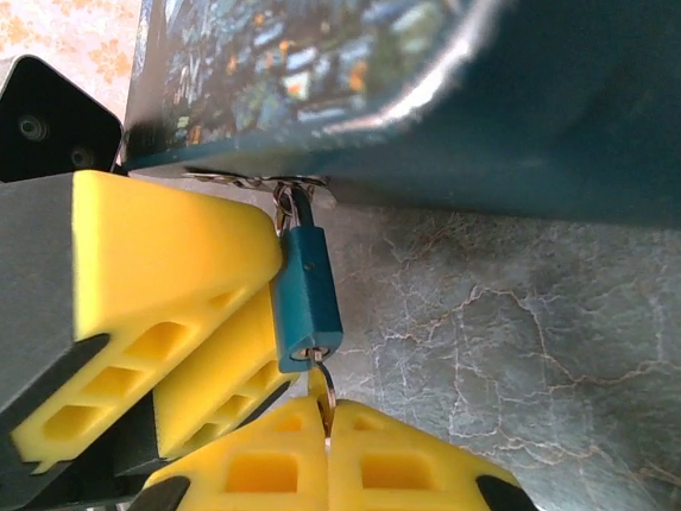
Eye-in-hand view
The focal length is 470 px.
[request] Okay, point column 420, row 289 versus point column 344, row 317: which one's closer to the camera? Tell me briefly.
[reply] Point column 420, row 289, by the look of it.
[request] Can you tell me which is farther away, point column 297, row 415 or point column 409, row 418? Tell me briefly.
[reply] Farther: point column 409, row 418
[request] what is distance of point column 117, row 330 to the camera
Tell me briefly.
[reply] 75mm or so.
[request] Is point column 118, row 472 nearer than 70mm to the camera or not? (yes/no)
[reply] No
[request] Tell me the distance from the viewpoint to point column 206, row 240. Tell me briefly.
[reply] The camera is 88mm from point column 206, row 240.
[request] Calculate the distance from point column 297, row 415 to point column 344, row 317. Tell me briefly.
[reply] Somewhere around 87mm.
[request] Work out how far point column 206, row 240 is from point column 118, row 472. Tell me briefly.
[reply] Around 75mm.
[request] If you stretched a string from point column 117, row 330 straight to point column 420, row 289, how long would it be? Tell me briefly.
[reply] Around 89mm, point to point.
